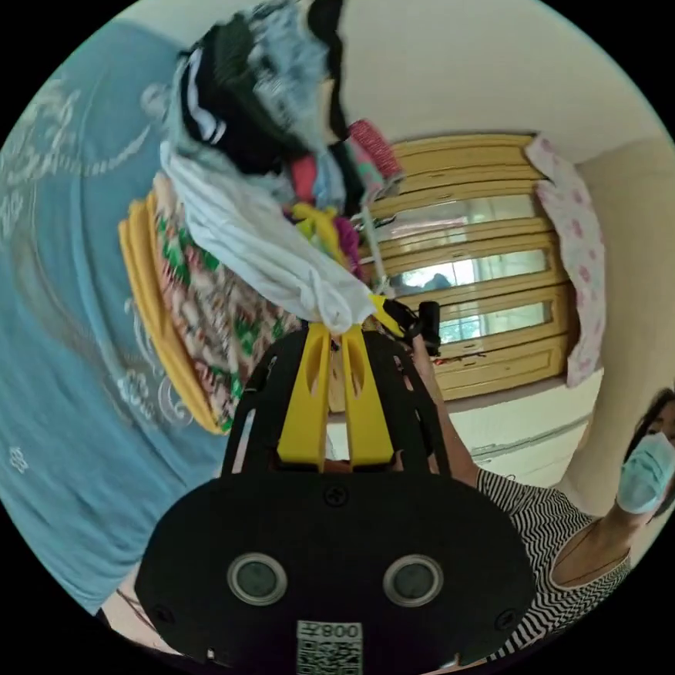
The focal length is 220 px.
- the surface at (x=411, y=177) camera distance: 57 in.
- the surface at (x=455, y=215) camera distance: 59 in.
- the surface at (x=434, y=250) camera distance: 65 in.
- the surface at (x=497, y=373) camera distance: 69 in.
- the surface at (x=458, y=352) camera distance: 71 in.
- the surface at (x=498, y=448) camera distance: 71 in.
